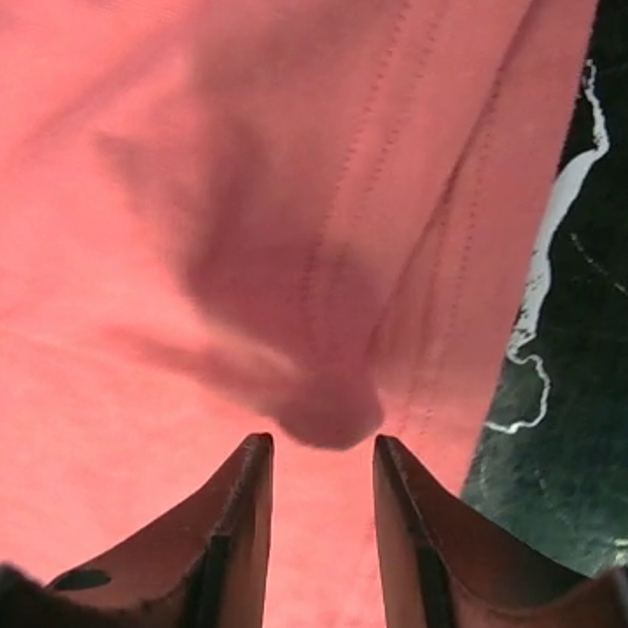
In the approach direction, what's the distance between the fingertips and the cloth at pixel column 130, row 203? 0.035 m
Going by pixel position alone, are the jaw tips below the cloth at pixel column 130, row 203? Yes
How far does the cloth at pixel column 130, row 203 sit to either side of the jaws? Left by 0.039 m
